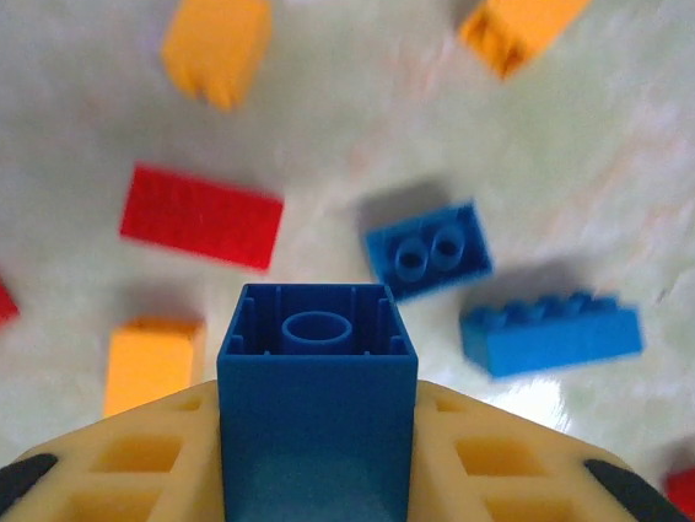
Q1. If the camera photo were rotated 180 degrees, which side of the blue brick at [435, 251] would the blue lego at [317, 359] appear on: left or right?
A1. Right.

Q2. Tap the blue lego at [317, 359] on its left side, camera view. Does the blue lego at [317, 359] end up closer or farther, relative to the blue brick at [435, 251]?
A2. Closer.

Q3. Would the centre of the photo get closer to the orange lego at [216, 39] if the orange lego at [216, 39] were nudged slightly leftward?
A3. No.

